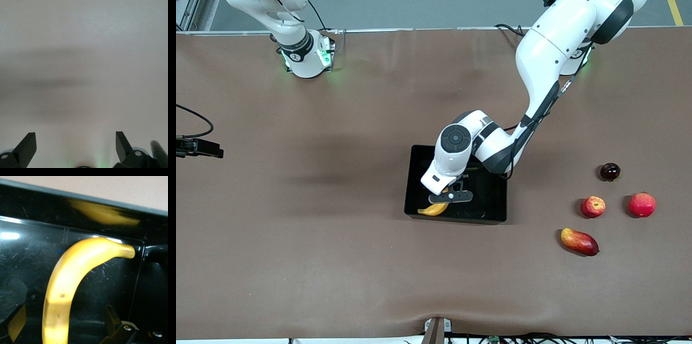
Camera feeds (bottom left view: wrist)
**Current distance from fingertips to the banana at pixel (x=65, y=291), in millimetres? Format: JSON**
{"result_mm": 27}

